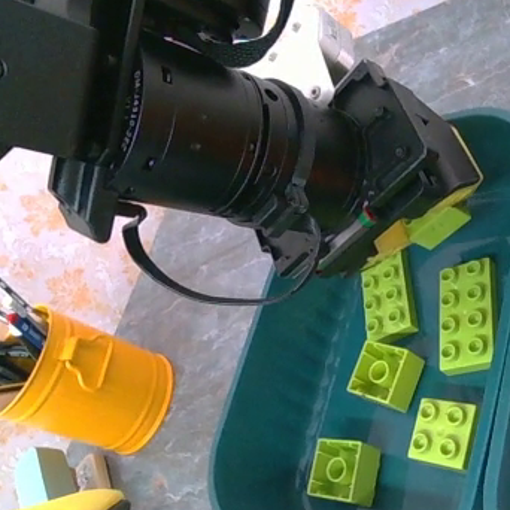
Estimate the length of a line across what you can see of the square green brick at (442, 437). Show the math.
True size ≈ 3.1 cm
Edges: (436, 465), (451, 402)
Apparent size = √((451 - 436)² + (465 - 402)²) = 65 px
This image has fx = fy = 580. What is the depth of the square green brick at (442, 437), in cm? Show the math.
Distance from the camera = focal length × true size / apparent size = 580 × 3.1 / 65 = 27.7 cm
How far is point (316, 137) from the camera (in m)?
0.23
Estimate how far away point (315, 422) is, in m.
0.37
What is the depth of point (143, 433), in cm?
48.0
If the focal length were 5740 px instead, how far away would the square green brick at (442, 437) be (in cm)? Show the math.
Distance from the camera = focal length × true size / apparent size = 5740 × 3.1 / 65 = 273.8 cm
